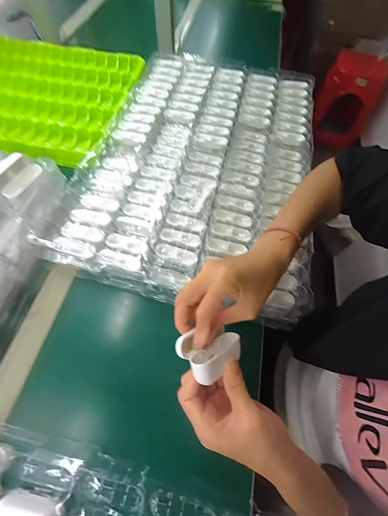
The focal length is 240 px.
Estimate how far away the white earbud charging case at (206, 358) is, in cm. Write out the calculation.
Endpoints: (175, 351), (240, 351)
Real size ≈ 6.8 cm
Apparent size = 240 − 175 = 65 px
Depth = focal length × real size ÷ apparent size = 240 × 6.8 ÷ 65 = 25.1 cm
